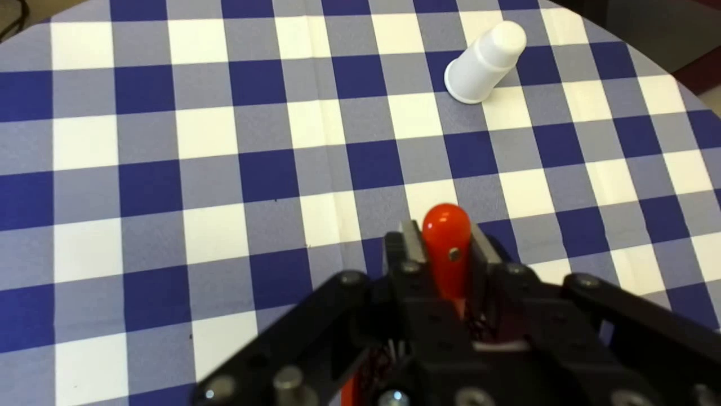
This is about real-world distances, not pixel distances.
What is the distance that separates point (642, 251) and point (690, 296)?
58mm

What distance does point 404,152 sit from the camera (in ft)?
1.156

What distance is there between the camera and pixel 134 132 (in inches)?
12.45

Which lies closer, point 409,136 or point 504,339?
point 504,339

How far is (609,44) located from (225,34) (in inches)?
14.78

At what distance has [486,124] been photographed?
0.373m

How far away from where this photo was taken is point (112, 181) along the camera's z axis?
0.306 meters

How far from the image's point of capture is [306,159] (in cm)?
33.5

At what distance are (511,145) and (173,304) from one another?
30.8 cm

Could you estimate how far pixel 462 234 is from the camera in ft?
0.500

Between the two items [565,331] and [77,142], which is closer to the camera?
[565,331]

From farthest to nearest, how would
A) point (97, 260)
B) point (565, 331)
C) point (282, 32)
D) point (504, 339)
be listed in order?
1. point (282, 32)
2. point (97, 260)
3. point (504, 339)
4. point (565, 331)

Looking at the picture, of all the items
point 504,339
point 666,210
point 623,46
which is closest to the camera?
point 504,339

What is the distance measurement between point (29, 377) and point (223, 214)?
0.526 ft

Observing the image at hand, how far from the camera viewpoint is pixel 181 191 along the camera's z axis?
1.026 ft

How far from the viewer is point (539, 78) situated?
1.296 feet

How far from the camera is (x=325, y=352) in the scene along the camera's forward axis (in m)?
0.102

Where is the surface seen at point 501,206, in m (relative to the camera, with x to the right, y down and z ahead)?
(0.122, 0.003, 0.358)

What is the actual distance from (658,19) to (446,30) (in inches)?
40.14

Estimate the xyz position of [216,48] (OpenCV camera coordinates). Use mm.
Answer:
(-119, -128, 343)

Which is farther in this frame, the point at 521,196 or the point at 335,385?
the point at 521,196

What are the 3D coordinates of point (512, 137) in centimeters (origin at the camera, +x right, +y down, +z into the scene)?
(13.9, -5.9, 37.5)
